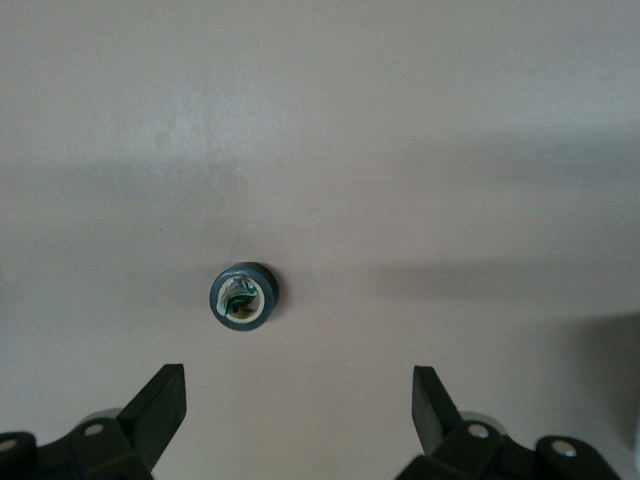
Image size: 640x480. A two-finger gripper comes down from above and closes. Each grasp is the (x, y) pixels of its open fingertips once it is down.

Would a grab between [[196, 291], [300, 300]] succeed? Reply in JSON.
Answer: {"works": true}

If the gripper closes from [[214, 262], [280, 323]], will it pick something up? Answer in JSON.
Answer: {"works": true}

